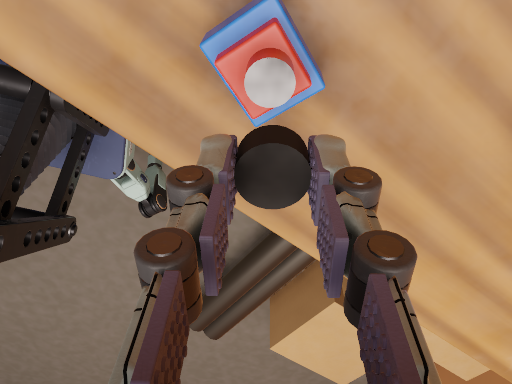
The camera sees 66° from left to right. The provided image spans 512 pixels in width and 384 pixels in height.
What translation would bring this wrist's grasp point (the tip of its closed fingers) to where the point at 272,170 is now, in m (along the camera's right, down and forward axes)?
(0.000, -0.006, 0.001)

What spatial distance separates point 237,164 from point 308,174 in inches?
1.01

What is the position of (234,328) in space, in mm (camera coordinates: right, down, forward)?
(-96, 612, 1779)

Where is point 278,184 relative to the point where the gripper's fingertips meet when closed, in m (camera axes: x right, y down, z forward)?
(0.002, -0.001, 0.004)

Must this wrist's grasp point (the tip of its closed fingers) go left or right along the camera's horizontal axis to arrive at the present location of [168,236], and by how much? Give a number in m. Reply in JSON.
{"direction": "left", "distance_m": 0.028}

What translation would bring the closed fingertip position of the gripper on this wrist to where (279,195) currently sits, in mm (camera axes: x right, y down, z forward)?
(3, 3, 7)

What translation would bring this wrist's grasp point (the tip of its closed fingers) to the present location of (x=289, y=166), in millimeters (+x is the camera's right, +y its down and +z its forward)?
(6, -7, 0)

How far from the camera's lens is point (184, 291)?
3.84 inches

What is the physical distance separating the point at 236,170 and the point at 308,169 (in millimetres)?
26

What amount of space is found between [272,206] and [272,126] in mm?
30

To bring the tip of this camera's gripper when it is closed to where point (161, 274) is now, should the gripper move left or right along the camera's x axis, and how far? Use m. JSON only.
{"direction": "left", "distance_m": 0.028}

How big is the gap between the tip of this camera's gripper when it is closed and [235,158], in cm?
1.8

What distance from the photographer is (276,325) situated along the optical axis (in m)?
1.504

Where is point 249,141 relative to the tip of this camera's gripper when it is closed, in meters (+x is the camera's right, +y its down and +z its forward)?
(-0.008, -0.016, 0.003)

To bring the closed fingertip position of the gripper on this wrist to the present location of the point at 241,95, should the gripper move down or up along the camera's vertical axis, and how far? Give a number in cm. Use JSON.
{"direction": "up", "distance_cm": 5.2}

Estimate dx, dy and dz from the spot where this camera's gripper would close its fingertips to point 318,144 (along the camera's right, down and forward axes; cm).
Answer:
(1.6, -1.5, 0.1)

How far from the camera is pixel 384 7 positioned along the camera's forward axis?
0.233m

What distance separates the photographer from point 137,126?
281 mm

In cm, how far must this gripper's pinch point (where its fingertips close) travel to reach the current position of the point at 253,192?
1.0

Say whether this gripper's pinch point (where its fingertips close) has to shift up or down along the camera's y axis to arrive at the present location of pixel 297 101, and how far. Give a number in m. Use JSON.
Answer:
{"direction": "up", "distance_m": 0.052}
